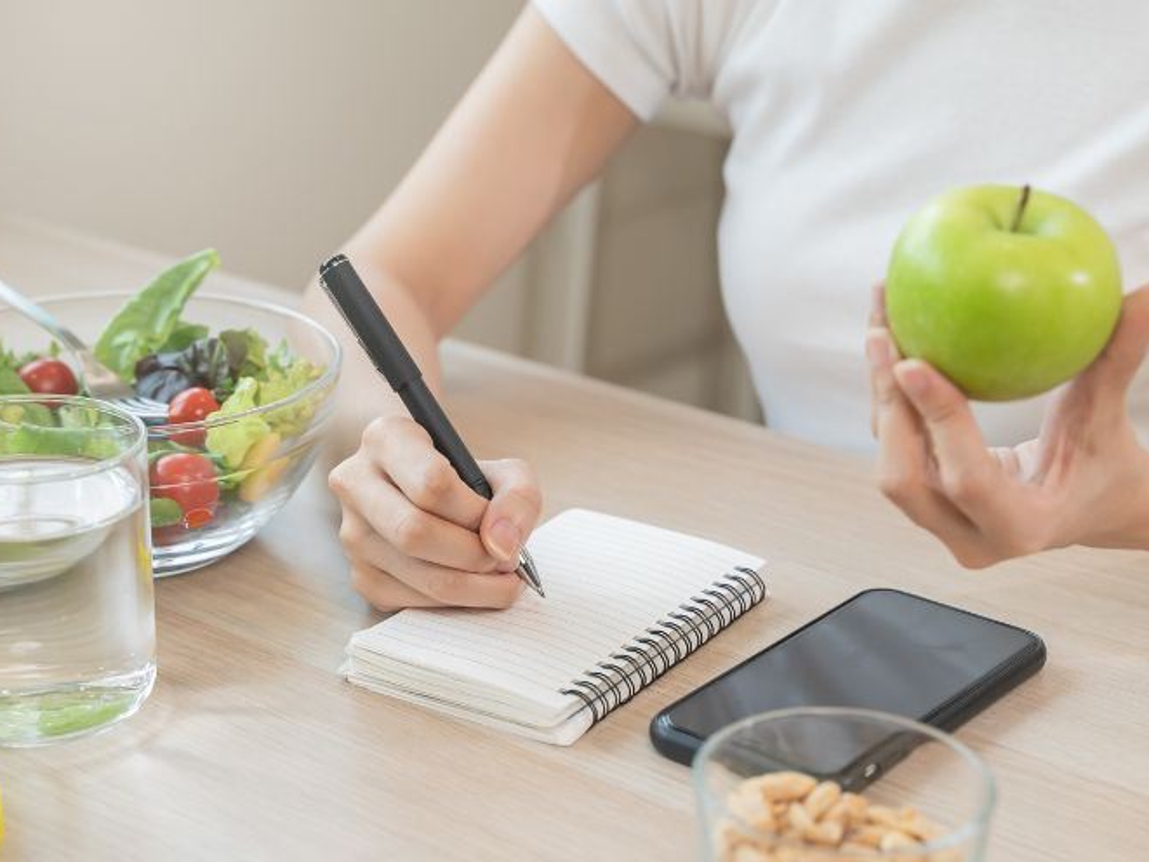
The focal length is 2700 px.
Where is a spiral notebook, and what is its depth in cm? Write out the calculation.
Position in the image: (565, 633)
Edges: (346, 678), (760, 563)
Apparent span = sqrt((760 - 346)^2 + (678 - 563)^2) = 430 px
True span: about 14.5 cm
Distance from the camera = focal length * true span / apparent span = 2700 * 14.5 / 430 = 91.0 cm
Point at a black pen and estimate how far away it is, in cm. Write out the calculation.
Position in the image: (405, 383)
Edges: (329, 261), (541, 595)
Apparent span = sqrt((541 - 329)^2 + (595 - 261)^2) = 396 px
True span: about 13.7 cm
Distance from the camera = focal length * true span / apparent span = 2700 * 13.7 / 396 = 93.4 cm
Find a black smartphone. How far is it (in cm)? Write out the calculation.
Position in the image: (863, 669)
Edges: (650, 722), (1040, 638)
Apparent span = sqrt((1040 - 650)^2 + (722 - 638)^2) = 399 px
True span: about 13.2 cm
Distance from the camera = focal length * true span / apparent span = 2700 * 13.2 / 399 = 89.3 cm
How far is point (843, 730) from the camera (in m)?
0.823
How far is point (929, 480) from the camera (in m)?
0.869
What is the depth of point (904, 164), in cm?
118.0
